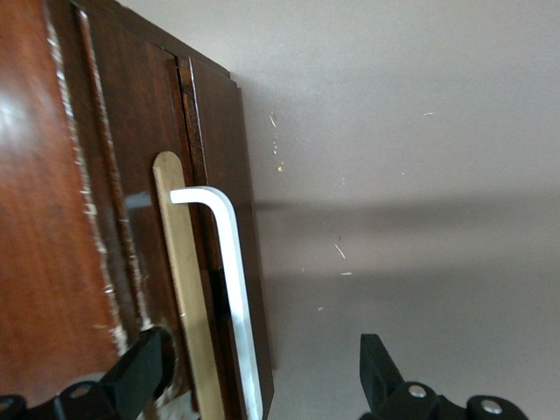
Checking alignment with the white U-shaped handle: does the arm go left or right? Pretty sure it's left.
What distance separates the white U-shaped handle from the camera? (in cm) 17.7 centimetres.
